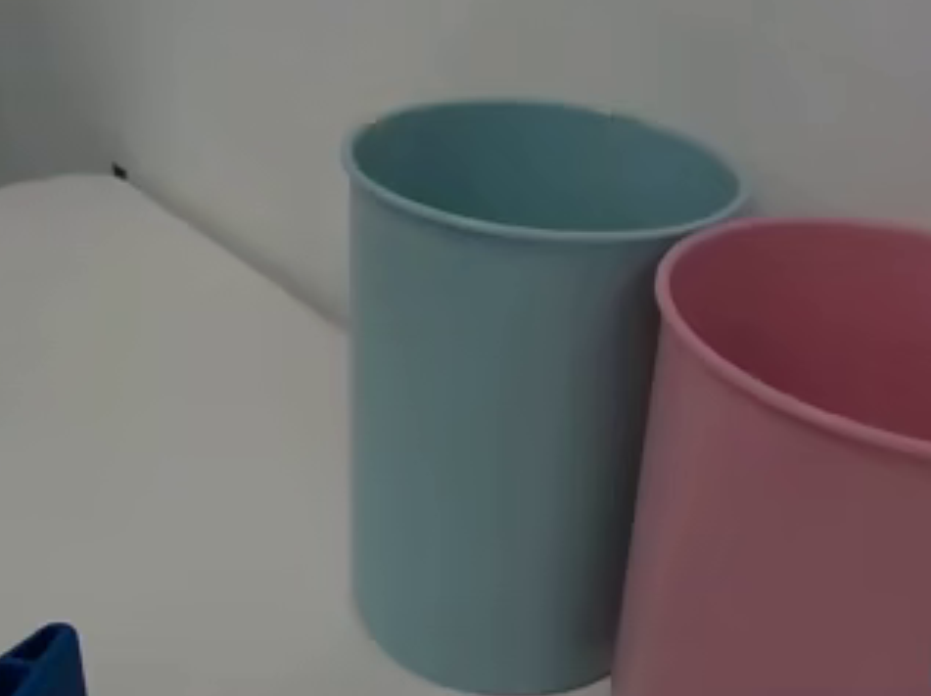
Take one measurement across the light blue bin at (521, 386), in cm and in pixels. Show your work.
Real size ≈ 26.6 cm
Edges: (546, 104), (546, 694)
Size in the image = 694 - 104 = 590 px
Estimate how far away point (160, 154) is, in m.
0.960
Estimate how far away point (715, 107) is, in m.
0.521
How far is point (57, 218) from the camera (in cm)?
92.0
